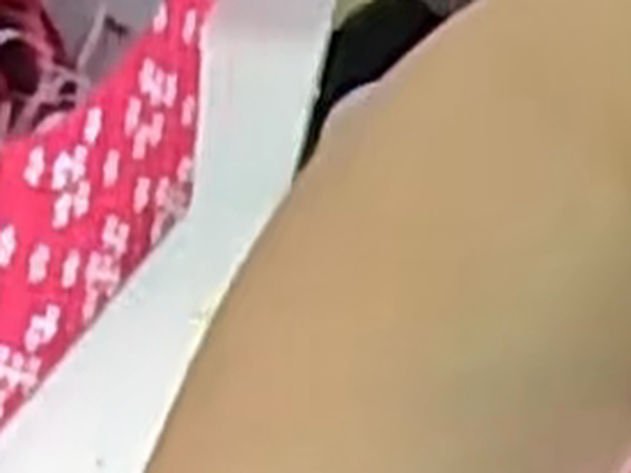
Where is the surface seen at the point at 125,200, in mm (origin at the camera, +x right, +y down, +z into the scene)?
(-65, -12, 618)

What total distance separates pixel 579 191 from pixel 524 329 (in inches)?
1.16

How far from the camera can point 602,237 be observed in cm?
28.2

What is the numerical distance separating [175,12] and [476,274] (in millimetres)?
378

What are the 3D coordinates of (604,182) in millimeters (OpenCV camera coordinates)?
(45, -9, 290)

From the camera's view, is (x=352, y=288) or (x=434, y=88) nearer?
(x=352, y=288)

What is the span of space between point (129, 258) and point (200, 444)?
15.04 inches

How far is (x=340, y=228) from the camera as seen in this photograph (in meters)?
0.288

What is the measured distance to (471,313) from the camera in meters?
0.271

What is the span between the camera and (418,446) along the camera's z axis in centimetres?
26.2

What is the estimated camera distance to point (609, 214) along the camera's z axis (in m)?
0.285

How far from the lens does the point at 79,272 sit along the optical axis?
1.948 feet

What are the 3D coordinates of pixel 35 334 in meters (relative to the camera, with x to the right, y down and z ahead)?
(-0.088, 0.031, 0.566)

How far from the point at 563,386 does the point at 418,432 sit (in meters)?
0.024

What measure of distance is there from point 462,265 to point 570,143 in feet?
0.102

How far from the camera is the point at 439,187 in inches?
11.58

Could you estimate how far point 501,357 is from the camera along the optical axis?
10.52 inches

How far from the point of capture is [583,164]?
292 mm

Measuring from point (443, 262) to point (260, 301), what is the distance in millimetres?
28
